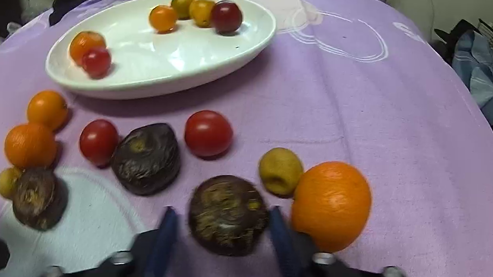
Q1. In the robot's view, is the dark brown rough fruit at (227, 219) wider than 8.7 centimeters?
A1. No.

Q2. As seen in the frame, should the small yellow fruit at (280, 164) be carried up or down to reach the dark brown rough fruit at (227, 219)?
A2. Down.

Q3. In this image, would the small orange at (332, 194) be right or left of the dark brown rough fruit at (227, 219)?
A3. Right.

